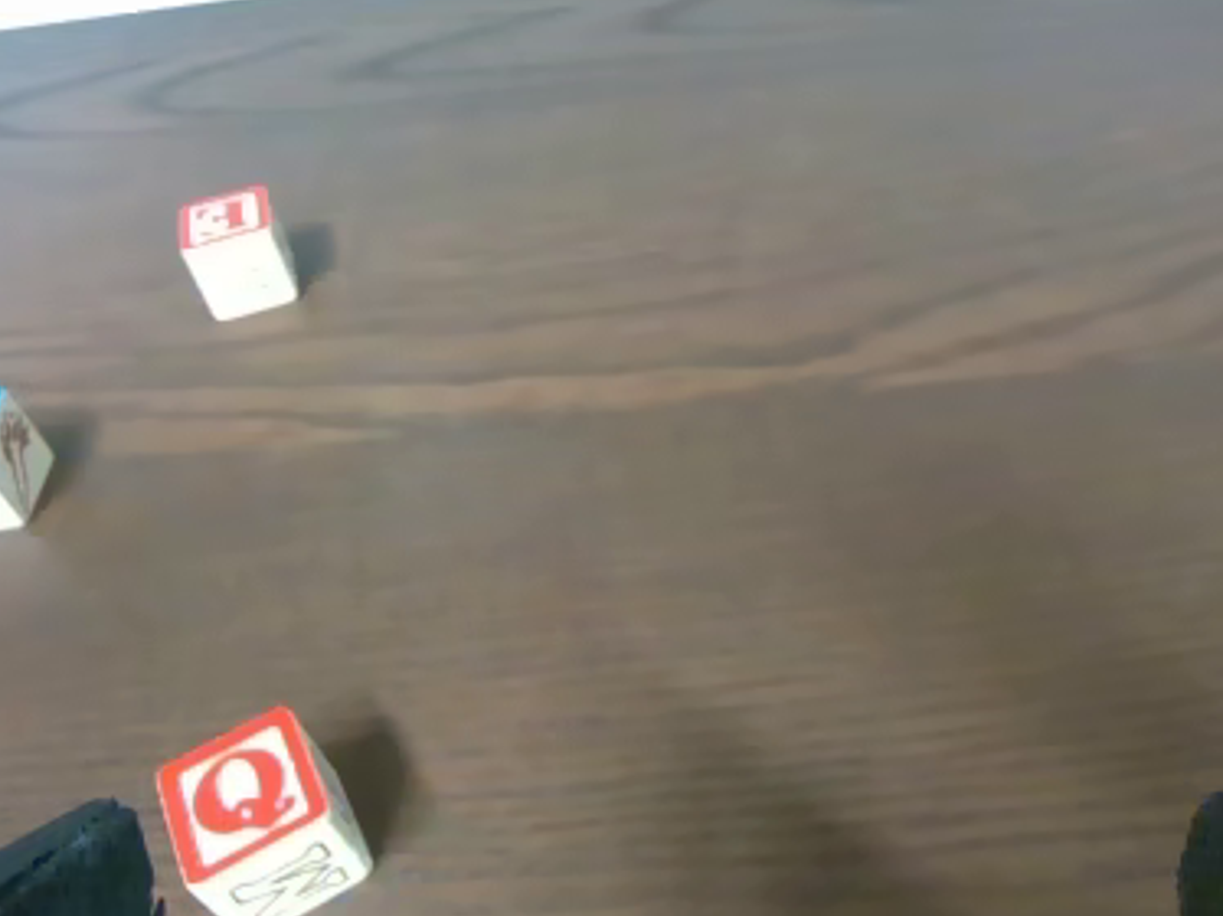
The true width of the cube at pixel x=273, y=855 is 3.3 cm.
